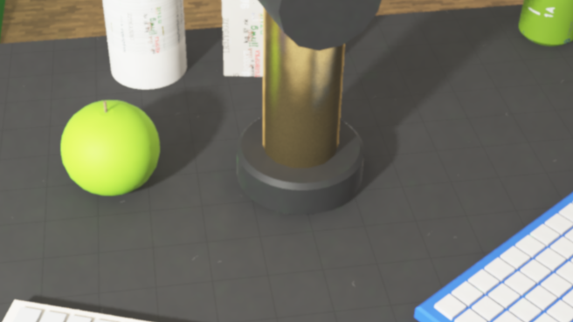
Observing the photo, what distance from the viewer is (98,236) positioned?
756mm

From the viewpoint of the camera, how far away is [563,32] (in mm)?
970

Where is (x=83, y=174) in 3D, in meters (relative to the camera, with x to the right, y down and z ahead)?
(-0.165, 0.011, 0.754)

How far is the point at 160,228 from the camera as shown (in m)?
0.765

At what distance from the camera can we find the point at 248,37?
0.905 meters

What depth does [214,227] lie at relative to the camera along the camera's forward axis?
2.516 ft

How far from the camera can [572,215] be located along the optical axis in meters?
0.761

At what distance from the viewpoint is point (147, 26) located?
87.1 centimetres

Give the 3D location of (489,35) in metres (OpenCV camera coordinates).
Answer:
(0.216, -0.134, 1.002)

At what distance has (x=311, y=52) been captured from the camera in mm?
700

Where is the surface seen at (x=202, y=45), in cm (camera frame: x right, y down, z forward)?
(-8.8, -12.1, 97.7)

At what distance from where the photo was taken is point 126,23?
34.24 inches
